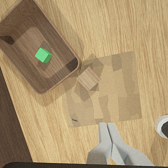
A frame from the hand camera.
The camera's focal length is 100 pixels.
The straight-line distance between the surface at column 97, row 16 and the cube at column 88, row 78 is 22.9 cm.
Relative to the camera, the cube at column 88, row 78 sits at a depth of 33.7 cm.
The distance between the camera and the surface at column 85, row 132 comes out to 44.2 cm.
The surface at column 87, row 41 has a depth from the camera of 37.3 cm.
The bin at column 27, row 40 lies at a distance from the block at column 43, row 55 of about 10.7 cm.
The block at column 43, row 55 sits 35.7 cm from the camera.
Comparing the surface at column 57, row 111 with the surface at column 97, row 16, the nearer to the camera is the surface at column 97, row 16.
